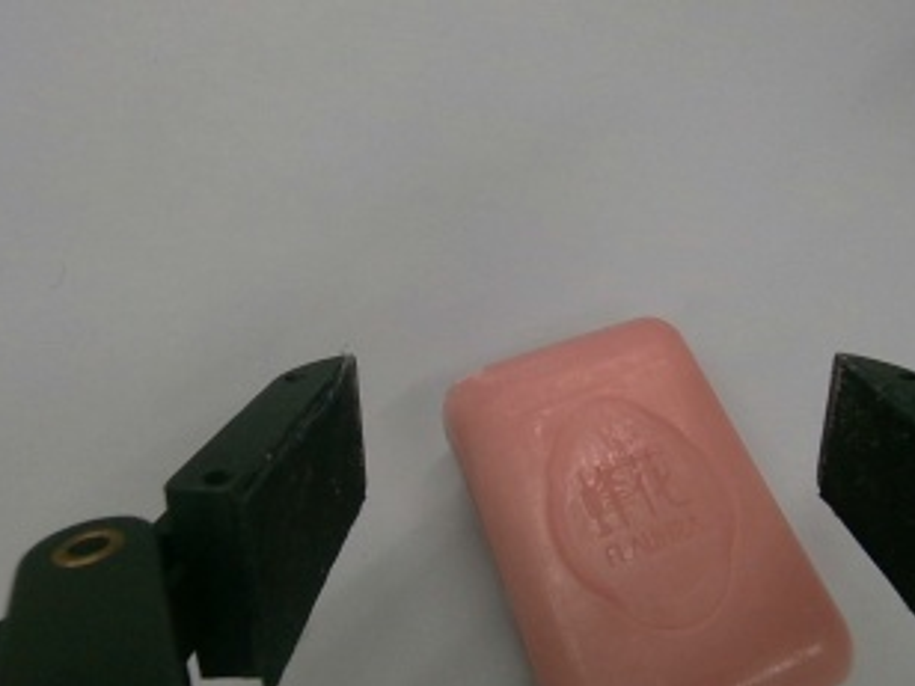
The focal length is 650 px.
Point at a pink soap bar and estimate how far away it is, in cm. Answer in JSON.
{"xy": [675, 616], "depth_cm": 10.6}
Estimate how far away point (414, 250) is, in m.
0.177
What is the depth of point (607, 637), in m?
0.105
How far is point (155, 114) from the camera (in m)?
0.201
